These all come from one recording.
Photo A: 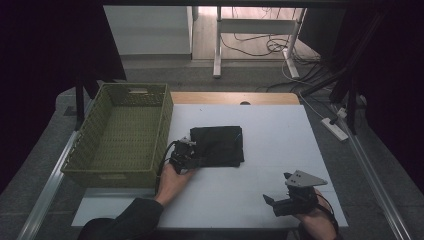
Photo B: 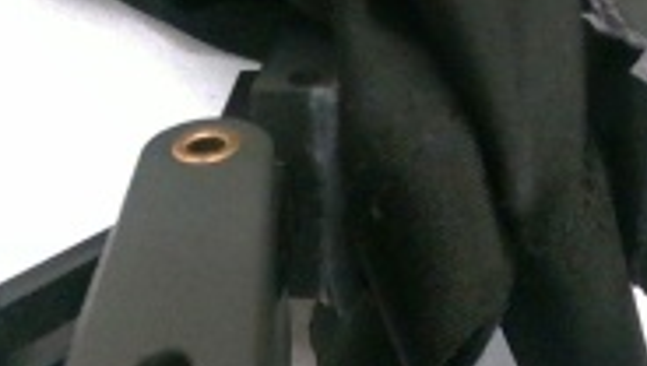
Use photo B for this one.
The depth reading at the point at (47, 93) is 4 inches.
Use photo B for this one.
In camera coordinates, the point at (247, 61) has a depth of 4 inches.
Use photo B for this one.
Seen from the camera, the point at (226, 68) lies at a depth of 4 inches.
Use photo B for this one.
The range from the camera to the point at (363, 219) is 3 inches.
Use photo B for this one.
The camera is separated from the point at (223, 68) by 4 inches.
